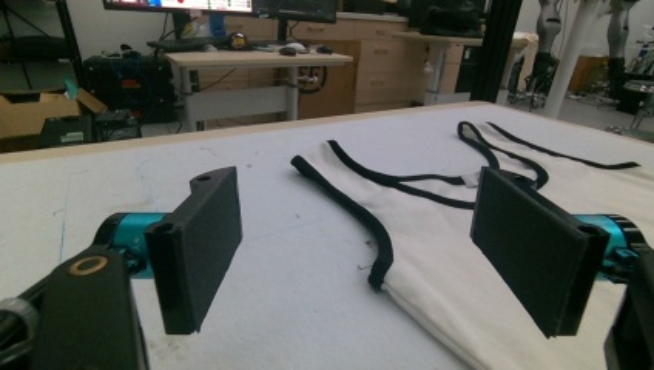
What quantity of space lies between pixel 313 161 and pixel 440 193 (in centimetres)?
12.8

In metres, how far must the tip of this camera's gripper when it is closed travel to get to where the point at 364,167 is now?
0.23

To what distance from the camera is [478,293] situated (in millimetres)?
187

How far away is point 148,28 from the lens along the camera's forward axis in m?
2.23

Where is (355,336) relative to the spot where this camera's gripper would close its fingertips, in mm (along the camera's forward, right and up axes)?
(47, 4, -70)

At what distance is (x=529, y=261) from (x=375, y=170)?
0.25 metres

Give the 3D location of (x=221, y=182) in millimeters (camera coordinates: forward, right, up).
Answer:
(93, -30, 1)

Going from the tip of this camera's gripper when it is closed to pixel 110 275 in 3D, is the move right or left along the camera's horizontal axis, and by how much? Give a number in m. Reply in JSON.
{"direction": "left", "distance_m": 0.050}

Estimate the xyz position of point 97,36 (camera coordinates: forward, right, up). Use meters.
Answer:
(2.112, -1.459, 0.948)

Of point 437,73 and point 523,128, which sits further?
point 437,73

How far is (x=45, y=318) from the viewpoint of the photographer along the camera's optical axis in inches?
2.03

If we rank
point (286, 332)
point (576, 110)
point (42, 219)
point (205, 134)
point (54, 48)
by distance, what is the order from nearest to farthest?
point (286, 332), point (42, 219), point (205, 134), point (54, 48), point (576, 110)

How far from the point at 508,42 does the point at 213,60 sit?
3.940ft

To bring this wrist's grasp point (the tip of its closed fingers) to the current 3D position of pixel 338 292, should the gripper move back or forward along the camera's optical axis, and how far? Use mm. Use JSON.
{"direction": "forward", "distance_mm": 71}

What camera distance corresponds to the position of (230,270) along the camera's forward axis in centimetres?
19.4

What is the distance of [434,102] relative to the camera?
2.15m

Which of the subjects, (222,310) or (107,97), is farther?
(107,97)

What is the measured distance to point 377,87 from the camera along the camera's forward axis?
2.67 meters

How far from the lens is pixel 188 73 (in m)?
1.59

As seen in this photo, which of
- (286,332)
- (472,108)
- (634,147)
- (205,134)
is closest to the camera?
(286,332)

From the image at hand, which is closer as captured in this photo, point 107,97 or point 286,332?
point 286,332

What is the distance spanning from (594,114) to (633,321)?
3.94 meters

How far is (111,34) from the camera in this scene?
2145mm

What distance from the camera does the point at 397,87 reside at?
2766 mm

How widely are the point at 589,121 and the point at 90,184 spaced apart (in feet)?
11.94

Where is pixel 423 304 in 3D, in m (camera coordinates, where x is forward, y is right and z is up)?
(0.178, 0.051, -0.064)

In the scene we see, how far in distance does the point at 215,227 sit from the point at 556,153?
444mm
